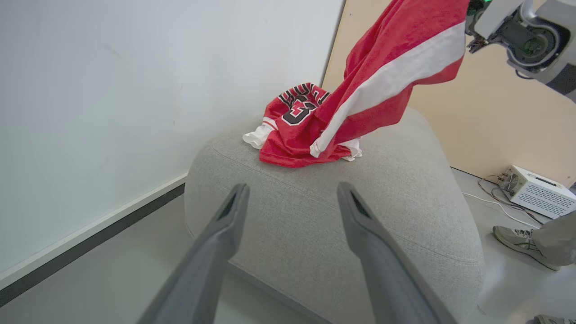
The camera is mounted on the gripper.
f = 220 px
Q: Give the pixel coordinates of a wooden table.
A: not visible
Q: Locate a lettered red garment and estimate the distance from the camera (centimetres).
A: (294,113), 38 cm
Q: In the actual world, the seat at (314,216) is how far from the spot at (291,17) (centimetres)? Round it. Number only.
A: 92
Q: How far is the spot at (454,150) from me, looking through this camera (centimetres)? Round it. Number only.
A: 144
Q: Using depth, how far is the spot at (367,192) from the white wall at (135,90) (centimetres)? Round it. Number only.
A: 52
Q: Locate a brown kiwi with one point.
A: brown kiwi not found
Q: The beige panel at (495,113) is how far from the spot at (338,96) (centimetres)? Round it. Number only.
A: 152
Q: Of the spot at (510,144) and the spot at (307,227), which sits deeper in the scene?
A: spot at (510,144)
